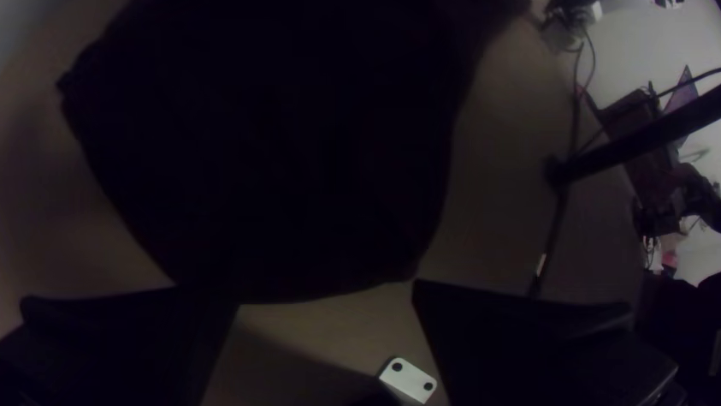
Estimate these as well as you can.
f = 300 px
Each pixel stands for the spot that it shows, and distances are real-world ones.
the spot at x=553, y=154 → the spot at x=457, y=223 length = 21.1 cm.
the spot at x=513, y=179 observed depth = 30.3 cm.
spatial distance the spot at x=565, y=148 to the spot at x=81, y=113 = 59.4 cm.
